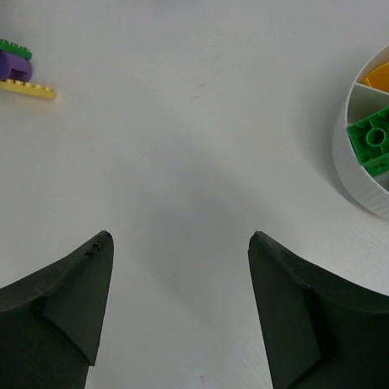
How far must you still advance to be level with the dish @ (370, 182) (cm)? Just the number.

8.1

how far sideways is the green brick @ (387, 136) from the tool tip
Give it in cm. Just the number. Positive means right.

14.4

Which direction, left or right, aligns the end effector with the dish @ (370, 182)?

right

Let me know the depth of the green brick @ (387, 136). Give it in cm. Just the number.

22.9

